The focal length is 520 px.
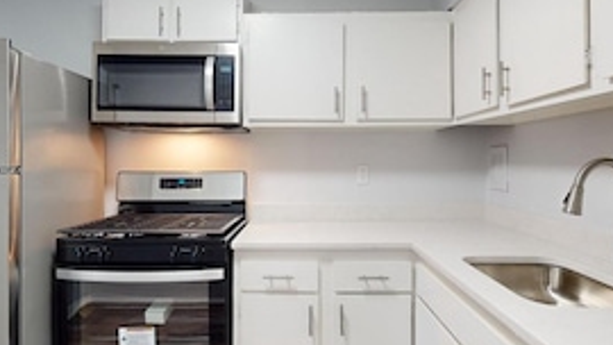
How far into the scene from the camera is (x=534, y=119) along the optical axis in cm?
222

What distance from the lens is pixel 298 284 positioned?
230cm

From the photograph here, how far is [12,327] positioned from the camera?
2006 millimetres

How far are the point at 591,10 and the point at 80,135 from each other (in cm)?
225

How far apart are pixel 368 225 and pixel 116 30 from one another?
1.67m

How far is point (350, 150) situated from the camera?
2.95 metres

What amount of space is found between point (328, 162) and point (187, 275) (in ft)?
3.58

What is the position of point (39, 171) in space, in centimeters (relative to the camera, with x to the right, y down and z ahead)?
(-114, -1, 218)

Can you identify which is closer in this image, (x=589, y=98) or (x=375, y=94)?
(x=589, y=98)

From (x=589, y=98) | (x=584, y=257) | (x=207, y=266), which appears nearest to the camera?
(x=589, y=98)

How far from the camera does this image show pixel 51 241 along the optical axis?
7.44ft

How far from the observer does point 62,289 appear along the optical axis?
2262mm

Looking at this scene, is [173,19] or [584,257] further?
[173,19]

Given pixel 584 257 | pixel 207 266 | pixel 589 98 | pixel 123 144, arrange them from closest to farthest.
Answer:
pixel 589 98 < pixel 584 257 < pixel 207 266 < pixel 123 144

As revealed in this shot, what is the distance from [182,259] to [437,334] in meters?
1.08

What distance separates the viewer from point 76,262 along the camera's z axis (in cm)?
223

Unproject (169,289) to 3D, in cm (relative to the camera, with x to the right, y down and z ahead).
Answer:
(-60, 51, 226)

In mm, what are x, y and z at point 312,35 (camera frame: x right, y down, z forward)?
(23, -705, 2618)

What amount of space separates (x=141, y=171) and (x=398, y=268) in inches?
60.7

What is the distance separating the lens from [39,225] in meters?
2.18

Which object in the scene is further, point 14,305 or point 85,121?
point 85,121

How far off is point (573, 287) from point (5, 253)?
206 cm

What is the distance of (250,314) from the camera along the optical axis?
2.30 meters
